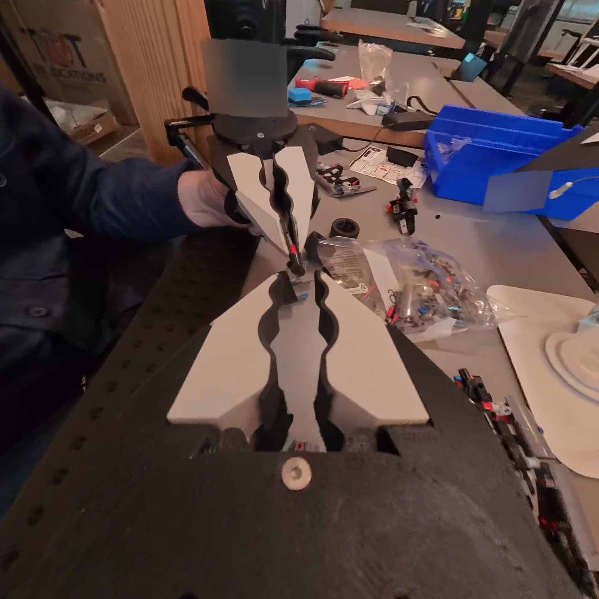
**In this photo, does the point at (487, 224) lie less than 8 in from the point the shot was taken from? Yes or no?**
no

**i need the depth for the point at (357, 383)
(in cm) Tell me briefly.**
The camera sees the point at (357, 383) at a depth of 7.2 cm.

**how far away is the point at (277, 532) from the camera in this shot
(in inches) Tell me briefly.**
Seen from the camera, the point at (277, 532) lies at a depth of 1.7 in.

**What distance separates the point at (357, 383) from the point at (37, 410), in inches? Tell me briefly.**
Measured point to point, the point at (357, 383) and the point at (37, 410) are 15.4 in apart.

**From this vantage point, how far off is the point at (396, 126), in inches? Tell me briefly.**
The camera is separated from the point at (396, 126) by 23.6 in.

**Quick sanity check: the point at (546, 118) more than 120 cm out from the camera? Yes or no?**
yes

